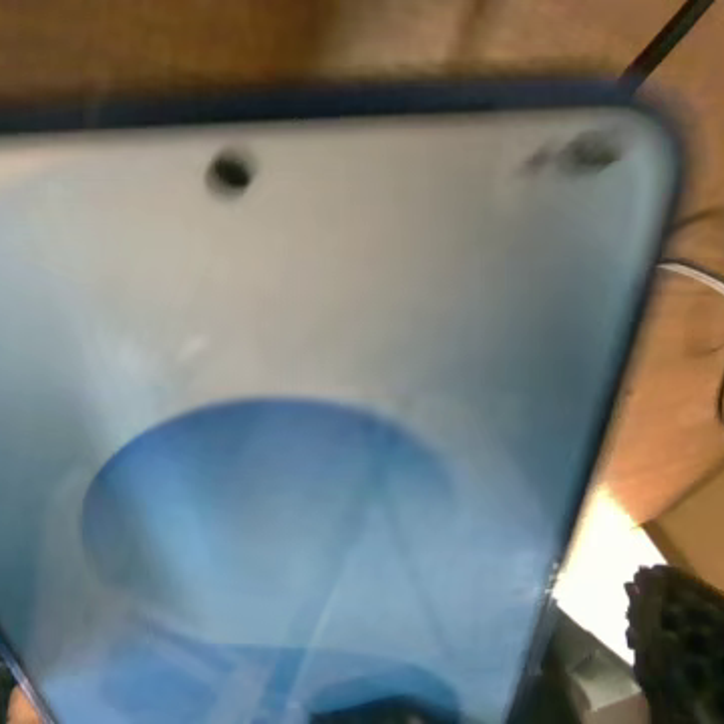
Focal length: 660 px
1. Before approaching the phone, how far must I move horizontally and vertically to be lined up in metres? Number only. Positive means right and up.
[-0.010, 0.050]
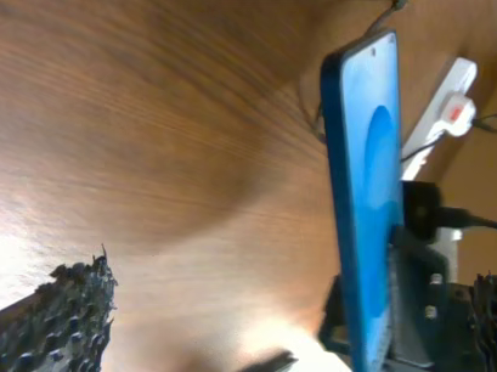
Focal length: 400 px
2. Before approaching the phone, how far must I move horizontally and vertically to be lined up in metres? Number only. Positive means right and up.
[0.023, 0.036]
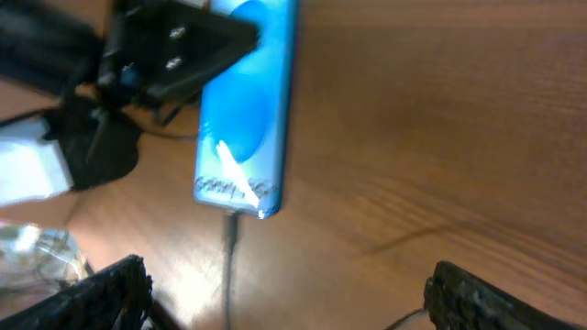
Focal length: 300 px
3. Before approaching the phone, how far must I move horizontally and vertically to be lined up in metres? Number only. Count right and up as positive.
[-0.028, 0.034]
